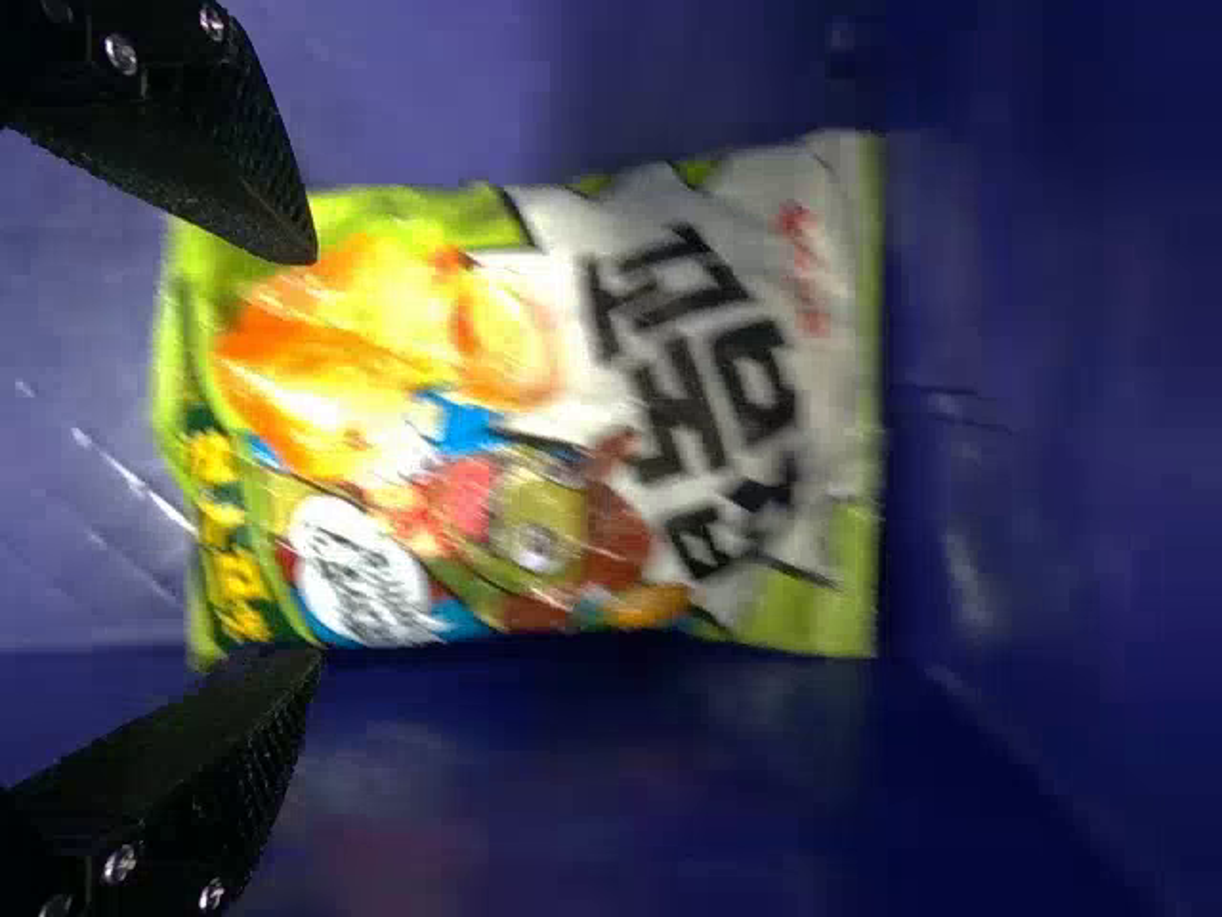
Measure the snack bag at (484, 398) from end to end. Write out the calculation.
Real size ~ 22.7 cm
Edges: (155, 403), (875, 393)
Size in the image = sqrt((875 - 155)**2 + (403 - 393)**2) = 720 px
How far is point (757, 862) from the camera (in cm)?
15.6
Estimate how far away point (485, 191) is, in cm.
24.0
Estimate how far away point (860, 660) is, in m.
0.242
